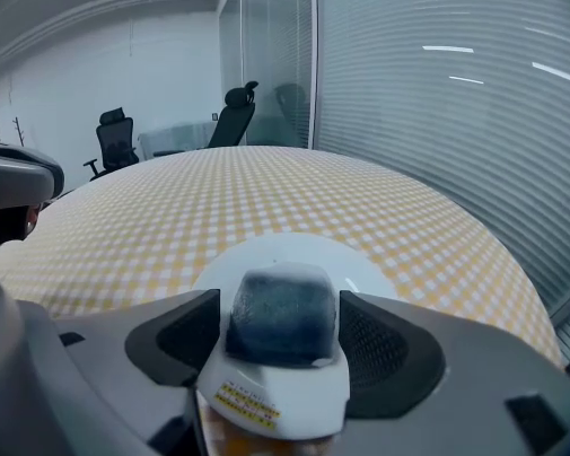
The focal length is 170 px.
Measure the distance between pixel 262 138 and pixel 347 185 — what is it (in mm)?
1195

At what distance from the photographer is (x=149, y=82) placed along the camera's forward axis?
1.451m

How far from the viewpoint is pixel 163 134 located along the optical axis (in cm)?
163.5

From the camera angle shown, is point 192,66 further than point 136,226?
Yes

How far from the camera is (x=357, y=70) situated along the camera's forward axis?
17.01 inches

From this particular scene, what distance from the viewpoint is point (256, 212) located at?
224 mm

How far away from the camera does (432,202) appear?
267mm

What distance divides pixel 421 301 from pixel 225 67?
8.624 ft

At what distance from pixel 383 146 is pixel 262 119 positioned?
1020 millimetres

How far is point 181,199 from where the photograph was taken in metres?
0.248

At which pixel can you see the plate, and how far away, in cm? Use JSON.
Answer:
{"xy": [285, 251], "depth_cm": 15.7}

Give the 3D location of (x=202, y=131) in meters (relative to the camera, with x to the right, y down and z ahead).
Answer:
(-1.070, -1.244, 1.859)

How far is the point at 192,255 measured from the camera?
15.7 cm

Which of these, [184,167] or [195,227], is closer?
[195,227]

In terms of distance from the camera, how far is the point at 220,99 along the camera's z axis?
77.62 inches

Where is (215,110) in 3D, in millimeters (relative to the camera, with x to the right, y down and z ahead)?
(-1017, -1717, 2028)

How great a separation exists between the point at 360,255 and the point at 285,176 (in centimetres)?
23.1

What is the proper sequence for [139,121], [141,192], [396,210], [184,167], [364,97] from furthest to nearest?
[139,121] > [364,97] > [184,167] > [141,192] > [396,210]
